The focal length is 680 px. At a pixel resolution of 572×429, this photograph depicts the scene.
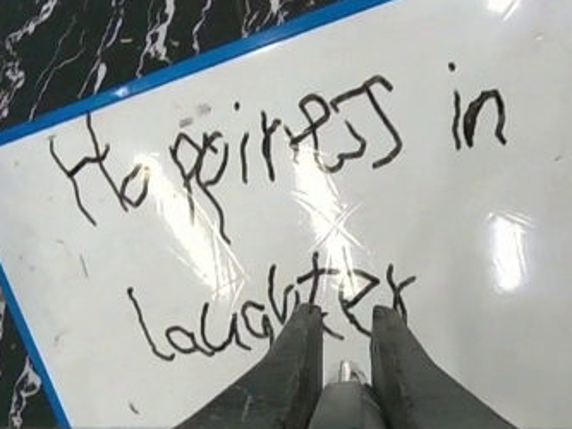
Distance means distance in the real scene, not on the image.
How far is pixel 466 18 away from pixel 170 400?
0.210 meters

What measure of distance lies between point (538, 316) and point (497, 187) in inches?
1.97

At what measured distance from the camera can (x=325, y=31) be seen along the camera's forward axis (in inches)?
9.35

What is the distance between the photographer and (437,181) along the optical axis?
23.6 centimetres

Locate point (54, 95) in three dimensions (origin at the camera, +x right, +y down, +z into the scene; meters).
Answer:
(-0.187, -0.097, 0.572)

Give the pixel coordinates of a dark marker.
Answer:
(347, 412)

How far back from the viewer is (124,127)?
280mm

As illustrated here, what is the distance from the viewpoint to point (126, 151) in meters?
0.282

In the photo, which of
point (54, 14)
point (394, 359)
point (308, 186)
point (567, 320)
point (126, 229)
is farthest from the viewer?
point (54, 14)

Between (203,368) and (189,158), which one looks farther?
(203,368)

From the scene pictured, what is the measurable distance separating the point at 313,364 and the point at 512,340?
153mm

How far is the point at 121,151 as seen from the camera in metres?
0.284

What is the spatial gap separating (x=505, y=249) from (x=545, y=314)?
2.8 centimetres

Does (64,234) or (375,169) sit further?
(64,234)

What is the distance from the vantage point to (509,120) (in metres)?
0.220

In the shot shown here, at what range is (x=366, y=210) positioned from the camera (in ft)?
0.818

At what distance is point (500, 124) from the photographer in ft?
0.728

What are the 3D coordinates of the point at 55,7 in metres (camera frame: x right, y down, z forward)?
(-0.201, -0.182, 0.621)
